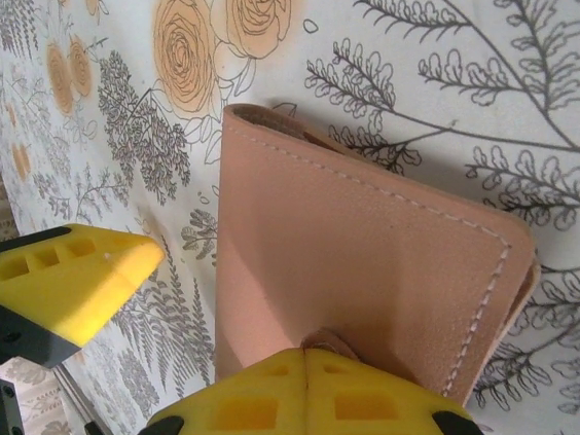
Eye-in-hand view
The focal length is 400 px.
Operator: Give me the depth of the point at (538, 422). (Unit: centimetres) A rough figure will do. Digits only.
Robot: 7
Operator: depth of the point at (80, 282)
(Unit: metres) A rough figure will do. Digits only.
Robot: 0.17
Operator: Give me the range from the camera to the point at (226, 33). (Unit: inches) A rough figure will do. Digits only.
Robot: 4
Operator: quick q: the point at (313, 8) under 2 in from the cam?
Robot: nope
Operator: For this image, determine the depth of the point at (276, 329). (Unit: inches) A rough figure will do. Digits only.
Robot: 4
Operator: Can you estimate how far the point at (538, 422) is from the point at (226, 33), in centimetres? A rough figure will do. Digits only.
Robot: 12
